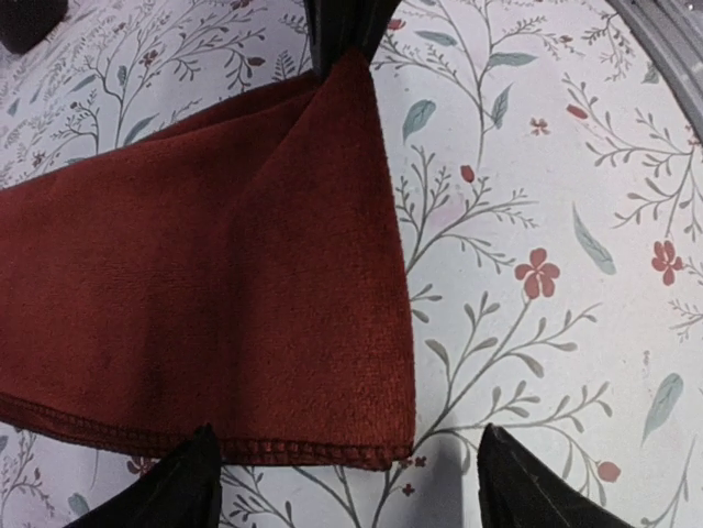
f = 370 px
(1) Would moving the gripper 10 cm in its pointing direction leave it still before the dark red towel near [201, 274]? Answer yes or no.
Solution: No.
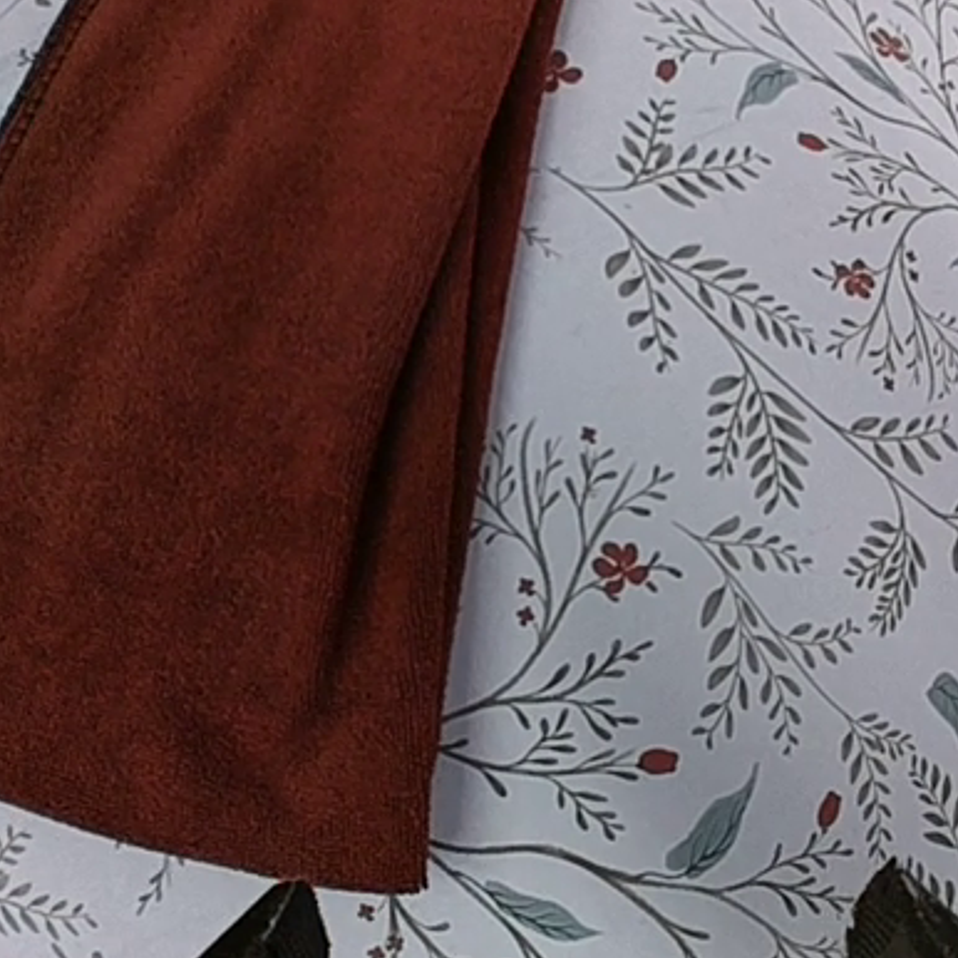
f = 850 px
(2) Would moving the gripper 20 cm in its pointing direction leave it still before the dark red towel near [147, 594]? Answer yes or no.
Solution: No.
